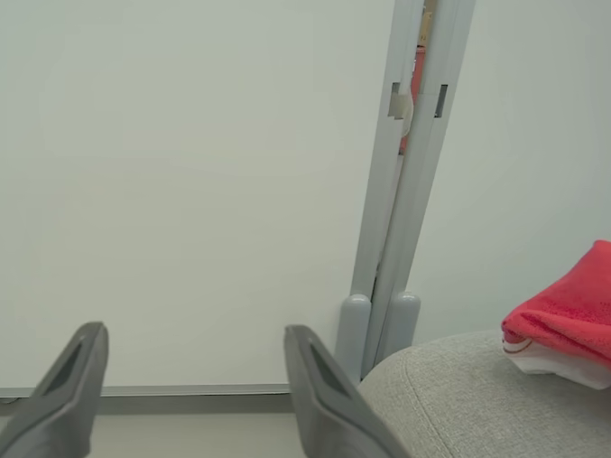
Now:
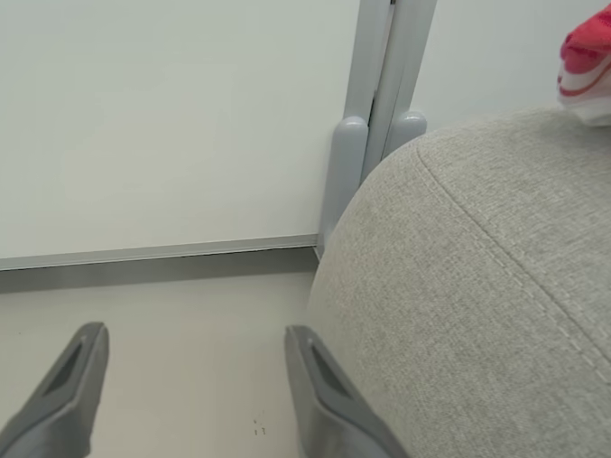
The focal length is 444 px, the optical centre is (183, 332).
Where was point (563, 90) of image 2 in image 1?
[505, 349]
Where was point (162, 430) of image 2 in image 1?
out of view
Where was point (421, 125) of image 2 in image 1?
[415, 304]
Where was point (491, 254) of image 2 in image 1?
out of view
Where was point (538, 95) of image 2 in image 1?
[512, 282]
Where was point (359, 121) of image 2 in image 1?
[363, 298]
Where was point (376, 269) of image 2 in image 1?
out of view
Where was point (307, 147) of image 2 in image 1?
[318, 315]
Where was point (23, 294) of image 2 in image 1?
hidden
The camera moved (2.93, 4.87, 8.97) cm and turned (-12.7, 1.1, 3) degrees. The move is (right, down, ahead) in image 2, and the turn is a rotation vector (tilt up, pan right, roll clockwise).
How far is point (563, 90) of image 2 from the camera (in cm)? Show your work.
Same point in image 1: (505, 349)
Lens distortion: too large to triangulate
Depth ≈ 19.9 cm
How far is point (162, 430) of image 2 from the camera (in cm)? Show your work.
Same point in image 1: out of view, so can't triangulate
Depth ≈ 52.1 cm
